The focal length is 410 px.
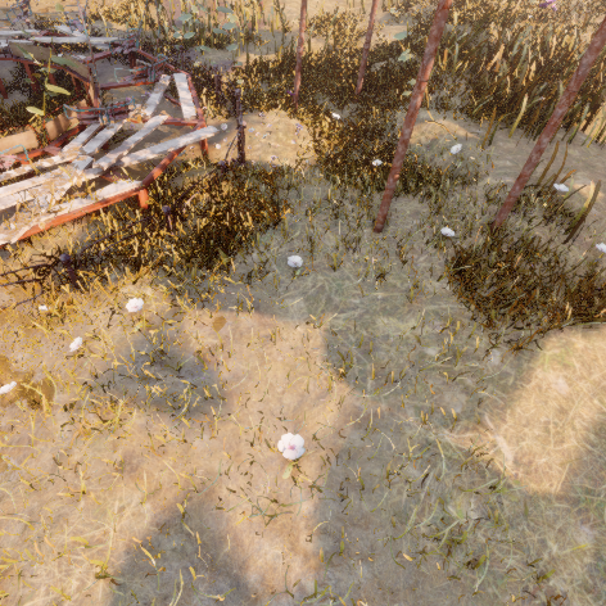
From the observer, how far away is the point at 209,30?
60.4ft

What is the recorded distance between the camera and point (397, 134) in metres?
12.0

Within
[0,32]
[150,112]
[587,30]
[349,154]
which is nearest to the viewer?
[150,112]

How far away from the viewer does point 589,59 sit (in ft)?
19.7

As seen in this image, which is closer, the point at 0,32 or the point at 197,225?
the point at 197,225

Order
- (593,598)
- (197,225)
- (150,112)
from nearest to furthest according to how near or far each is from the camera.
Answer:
(593,598), (197,225), (150,112)

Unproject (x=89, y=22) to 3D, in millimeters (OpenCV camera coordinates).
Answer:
(-8958, -11575, 17667)

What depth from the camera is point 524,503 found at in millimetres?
4716

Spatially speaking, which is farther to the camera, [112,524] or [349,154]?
[349,154]

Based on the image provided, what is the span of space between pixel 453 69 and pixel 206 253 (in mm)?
9370

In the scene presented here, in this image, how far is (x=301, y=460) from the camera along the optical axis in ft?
16.6

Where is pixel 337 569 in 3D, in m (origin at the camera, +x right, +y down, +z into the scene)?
(0.37, 2.90, 4.24)

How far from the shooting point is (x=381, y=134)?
12047 mm

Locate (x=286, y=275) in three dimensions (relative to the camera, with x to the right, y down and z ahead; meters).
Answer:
(-0.29, -0.43, 6.98)

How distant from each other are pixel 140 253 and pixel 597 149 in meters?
11.4

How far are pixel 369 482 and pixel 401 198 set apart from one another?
587 cm

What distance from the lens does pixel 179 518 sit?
438 centimetres

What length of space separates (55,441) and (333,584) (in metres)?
3.74

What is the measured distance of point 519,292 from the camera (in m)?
6.40

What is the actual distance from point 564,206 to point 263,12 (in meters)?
17.5

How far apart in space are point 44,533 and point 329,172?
9.76 metres

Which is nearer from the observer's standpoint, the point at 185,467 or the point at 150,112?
the point at 185,467

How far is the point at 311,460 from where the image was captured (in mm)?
4975
